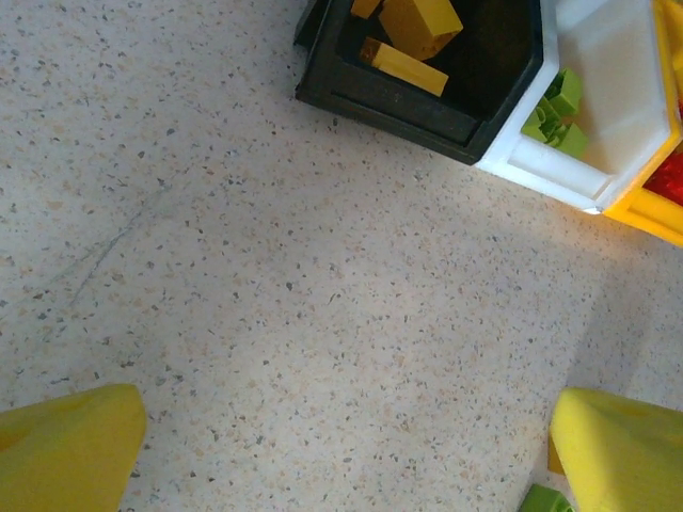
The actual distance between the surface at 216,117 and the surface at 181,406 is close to 14.3 cm.
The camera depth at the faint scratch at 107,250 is 18.1 cm.
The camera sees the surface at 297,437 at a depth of 20.0 cm.
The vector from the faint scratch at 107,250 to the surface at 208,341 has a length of 6.0 cm.
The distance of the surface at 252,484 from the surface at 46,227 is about 14.3 cm.
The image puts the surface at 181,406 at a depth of 18.1 cm.
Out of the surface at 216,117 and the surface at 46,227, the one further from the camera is the surface at 216,117.
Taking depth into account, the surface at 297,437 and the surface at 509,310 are 16.6 cm apart.
